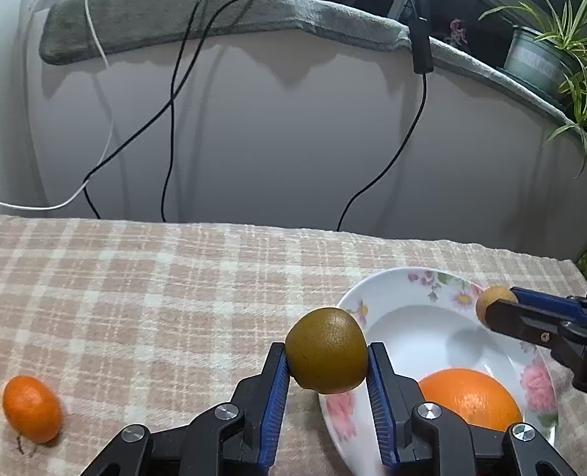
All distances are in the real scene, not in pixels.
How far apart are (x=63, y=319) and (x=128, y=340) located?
0.177 ft

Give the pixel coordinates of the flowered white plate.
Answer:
[386, 299]

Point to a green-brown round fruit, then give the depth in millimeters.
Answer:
(327, 351), 101 millimeters

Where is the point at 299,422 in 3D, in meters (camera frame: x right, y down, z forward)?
(0.001, 0.101, 0.153)

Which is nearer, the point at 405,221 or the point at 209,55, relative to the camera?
the point at 209,55

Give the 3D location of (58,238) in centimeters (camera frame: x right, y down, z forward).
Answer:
(-20.1, -0.6, 21.5)

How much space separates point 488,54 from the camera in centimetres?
86.1

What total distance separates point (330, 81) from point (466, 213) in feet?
1.071

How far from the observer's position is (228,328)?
192mm

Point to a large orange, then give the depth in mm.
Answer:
(470, 399), 100 mm

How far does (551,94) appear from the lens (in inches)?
14.20

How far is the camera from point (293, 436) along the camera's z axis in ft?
0.478

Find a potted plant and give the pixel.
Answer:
(540, 54)

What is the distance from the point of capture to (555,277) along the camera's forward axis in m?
0.318

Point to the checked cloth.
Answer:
(155, 289)

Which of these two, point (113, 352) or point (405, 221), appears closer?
point (113, 352)

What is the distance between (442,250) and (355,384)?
0.241m

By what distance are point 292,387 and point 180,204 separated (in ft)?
1.107

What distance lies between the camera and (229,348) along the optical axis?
0.595ft

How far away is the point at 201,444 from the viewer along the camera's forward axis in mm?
63

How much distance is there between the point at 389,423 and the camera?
0.069 metres

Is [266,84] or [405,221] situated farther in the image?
[405,221]
